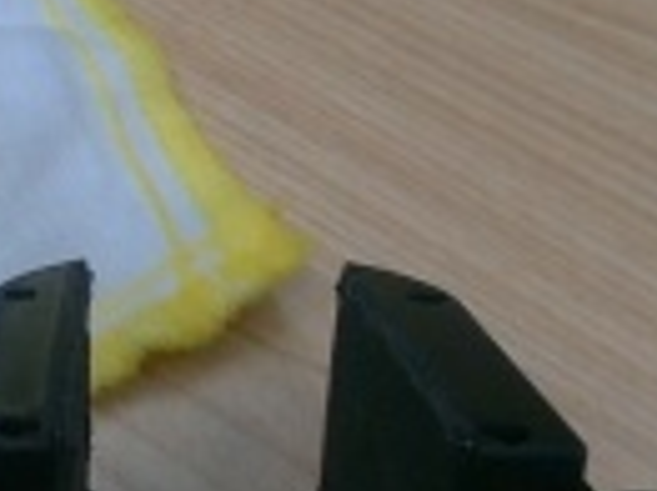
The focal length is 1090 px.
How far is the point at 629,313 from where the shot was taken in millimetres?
157

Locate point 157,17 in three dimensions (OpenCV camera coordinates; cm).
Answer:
(-2.7, -3.5, 17.0)

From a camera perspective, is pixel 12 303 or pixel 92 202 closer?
pixel 12 303

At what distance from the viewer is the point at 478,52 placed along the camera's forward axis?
17.8 cm

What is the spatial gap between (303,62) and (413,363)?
92mm

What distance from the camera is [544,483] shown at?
0.08 m

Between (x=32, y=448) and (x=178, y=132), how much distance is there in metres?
0.09

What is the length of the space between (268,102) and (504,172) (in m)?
0.04

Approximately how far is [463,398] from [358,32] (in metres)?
0.10

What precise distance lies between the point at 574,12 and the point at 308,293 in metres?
0.07

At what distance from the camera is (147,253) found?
0.14 meters

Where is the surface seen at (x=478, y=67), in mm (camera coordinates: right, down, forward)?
(22, -27, 177)

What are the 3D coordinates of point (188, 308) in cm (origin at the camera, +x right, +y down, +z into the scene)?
(-1.8, 0.8, 13.8)

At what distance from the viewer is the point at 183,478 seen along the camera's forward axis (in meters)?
0.13

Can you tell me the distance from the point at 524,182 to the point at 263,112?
0.127ft

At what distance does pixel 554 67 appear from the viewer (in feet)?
0.59

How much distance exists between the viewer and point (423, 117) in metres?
0.17

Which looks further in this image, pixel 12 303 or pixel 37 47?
pixel 37 47

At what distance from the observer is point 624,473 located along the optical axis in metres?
0.14

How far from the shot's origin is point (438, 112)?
170 mm
